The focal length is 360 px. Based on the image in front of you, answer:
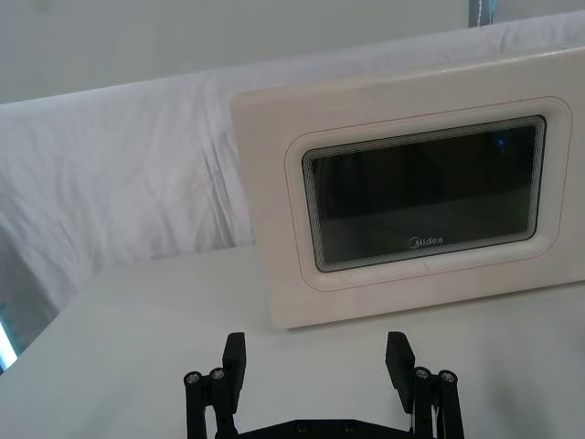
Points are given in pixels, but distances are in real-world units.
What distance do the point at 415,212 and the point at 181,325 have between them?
0.314 metres

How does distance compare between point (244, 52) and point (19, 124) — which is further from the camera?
point (244, 52)

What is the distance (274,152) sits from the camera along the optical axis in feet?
1.025

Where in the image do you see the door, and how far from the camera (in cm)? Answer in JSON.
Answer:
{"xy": [420, 196], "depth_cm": 34.6}

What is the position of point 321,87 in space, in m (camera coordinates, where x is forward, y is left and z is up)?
(0.300, -0.022, 0.110)

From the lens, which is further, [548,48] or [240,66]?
[240,66]

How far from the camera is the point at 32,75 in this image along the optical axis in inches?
32.53

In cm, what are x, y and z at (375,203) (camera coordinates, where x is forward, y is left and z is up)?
(34.5, -7.6, 1.6)

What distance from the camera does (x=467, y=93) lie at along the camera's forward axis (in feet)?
1.011

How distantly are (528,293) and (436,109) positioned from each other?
0.237m

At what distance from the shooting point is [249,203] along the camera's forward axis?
328 millimetres

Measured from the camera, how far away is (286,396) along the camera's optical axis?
327 mm

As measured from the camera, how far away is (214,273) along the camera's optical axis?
0.570m

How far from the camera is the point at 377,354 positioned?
0.353 metres

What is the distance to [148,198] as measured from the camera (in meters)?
0.680

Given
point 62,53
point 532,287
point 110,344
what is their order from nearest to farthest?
1. point 532,287
2. point 110,344
3. point 62,53

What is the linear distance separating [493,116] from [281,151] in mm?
190

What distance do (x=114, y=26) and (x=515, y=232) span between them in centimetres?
89.2
